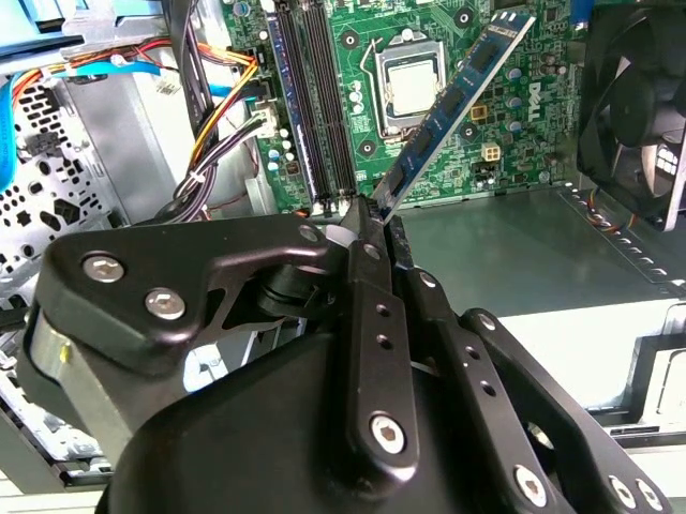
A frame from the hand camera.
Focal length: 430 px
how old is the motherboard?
can't tell from the photo
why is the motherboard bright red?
it isn't red, the motherboard is green.
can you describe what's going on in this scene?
a black gripper is holding a blue memory stick inside an open computer case. below it there's a circuit board with memory slots and a metal-topped chip, with bundled cables on the left and a black fan on the right.
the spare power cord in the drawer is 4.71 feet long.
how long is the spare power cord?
4.71 feet
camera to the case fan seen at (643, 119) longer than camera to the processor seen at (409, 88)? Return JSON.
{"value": false}
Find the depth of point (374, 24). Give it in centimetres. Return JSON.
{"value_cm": 27.7}
